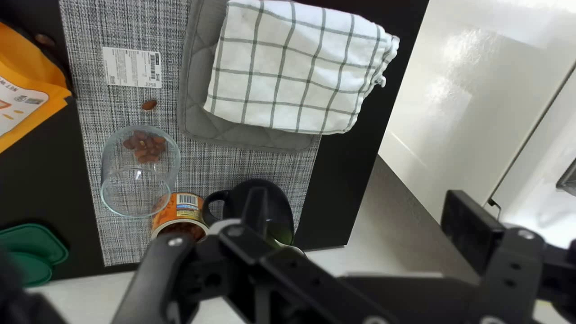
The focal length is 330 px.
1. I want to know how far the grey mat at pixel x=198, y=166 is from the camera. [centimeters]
49.2 cm.
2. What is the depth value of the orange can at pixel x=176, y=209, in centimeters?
47.8 cm.
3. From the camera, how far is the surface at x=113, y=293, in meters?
0.550 m.
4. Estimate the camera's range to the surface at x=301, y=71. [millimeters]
414 mm.
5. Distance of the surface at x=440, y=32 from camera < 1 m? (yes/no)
Yes.
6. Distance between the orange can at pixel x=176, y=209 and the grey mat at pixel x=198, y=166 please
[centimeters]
6.9 cm.
